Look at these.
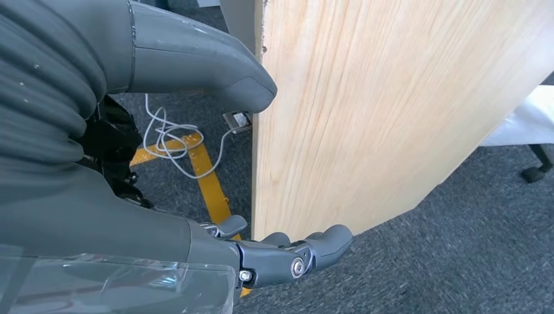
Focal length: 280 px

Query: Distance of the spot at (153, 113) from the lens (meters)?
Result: 1.031 m.
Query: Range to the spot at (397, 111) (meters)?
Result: 0.383 m.
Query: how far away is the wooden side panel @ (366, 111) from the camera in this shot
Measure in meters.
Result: 0.346 m.
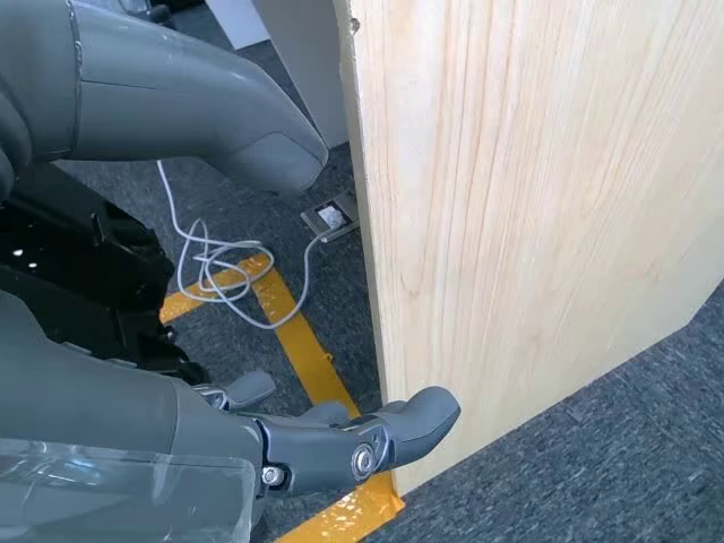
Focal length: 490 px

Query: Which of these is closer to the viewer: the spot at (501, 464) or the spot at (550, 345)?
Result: The spot at (550, 345).
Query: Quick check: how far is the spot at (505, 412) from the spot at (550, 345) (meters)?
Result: 0.148 m.
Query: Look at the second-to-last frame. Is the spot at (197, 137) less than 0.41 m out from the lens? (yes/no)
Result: No.
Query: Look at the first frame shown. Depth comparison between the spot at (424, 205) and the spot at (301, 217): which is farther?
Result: The spot at (424, 205).
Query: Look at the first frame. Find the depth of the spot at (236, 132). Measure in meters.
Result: 1.054 m.
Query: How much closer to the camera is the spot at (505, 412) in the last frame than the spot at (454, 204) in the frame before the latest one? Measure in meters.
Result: 0.311 m.
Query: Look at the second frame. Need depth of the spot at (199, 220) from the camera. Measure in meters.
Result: 1.076 m.
